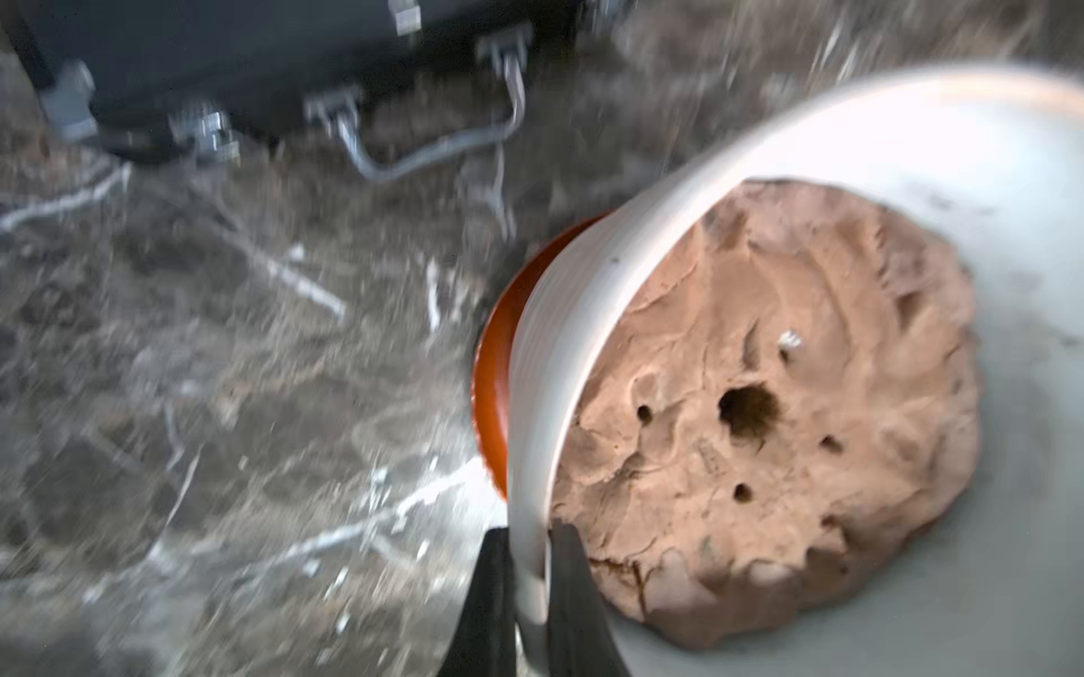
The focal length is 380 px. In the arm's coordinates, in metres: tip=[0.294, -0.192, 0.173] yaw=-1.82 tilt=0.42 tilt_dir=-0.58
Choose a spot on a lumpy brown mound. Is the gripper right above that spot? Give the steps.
Lumpy brown mound: pixel (837, 302)
Where the gripper would land: (533, 543)
Error right in the picture ≈ 0.093 m
Error up in the picture ≈ 0.056 m
Picture right, in the arm's axes = (cos(yaw), sin(yaw)) = (cos(-1.82), sin(-1.82)) = (-0.247, -0.969)
Picture up, in the arm's axes = (-sin(yaw), cos(yaw)) = (0.969, -0.247)
Move = error right × picture right + error up × picture up = 0.093 × (-0.247, -0.969) + 0.056 × (0.969, -0.247) = (0.031, -0.104) m
Goal = tip + move = (0.294, -0.192) + (0.031, -0.104) = (0.325, -0.296) m
Length of the move = √(0.031² + (-0.104)²) = 0.109 m
Lined up (within 0.02 m)? 0.109 ≥ 0.02, so no
